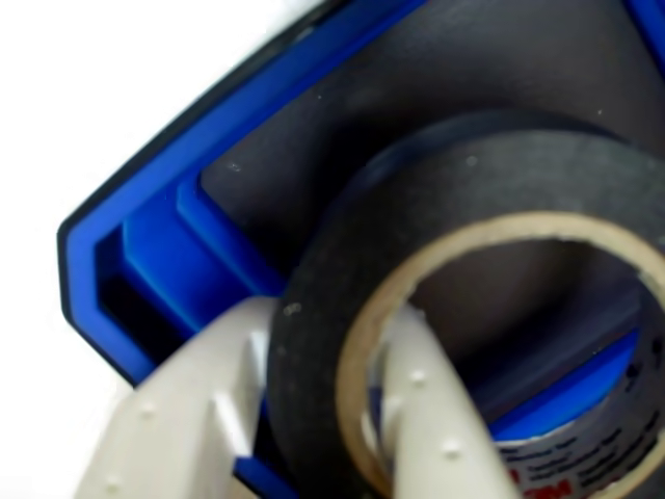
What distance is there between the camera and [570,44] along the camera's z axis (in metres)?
0.125

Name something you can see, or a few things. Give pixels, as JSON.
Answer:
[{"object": "black tape roll", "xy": [416, 251]}]

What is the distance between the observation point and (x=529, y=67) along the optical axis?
128 millimetres
